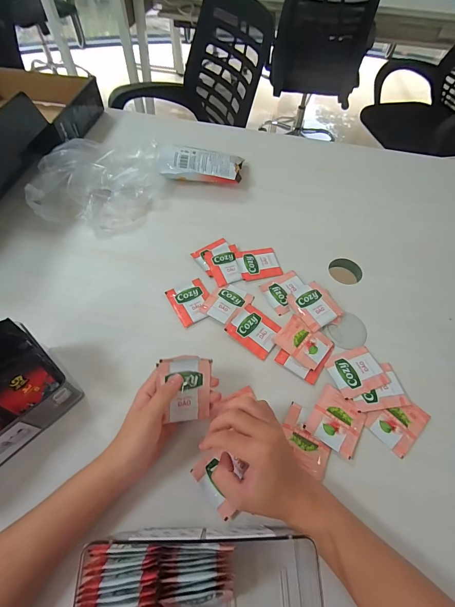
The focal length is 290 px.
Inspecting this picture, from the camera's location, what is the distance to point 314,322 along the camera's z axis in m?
0.463

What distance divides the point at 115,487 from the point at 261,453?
0.162 m

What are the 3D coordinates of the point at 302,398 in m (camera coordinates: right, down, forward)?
(0.105, 0.133, 0.407)

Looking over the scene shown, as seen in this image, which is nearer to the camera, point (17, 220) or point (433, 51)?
point (17, 220)

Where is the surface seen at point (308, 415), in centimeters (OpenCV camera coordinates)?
(11.0, 15.1, 39.5)

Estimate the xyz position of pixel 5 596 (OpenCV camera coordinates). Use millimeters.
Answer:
(-205, 270, 268)

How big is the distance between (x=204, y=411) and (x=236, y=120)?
96.2 centimetres

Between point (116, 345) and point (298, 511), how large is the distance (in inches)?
12.52

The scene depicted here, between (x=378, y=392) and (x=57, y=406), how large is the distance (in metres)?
0.435

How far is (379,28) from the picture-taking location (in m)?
1.938

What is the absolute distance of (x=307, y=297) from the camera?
0.486 m

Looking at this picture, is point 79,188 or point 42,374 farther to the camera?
point 79,188

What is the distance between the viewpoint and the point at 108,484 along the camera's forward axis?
0.302m

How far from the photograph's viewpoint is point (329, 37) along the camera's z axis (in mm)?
1439

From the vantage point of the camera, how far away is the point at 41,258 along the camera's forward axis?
0.535 m

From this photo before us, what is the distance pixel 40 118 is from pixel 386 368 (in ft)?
2.613

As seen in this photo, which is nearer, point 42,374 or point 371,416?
point 42,374

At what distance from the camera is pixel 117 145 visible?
671 millimetres

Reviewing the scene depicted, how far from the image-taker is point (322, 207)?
63.9 cm

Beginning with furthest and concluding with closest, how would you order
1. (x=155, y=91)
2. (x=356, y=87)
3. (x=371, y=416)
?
(x=356, y=87)
(x=155, y=91)
(x=371, y=416)

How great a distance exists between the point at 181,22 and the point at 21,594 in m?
2.810

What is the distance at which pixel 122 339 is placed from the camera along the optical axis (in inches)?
17.71

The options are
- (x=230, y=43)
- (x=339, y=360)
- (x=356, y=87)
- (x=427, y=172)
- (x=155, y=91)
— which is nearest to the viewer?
(x=339, y=360)
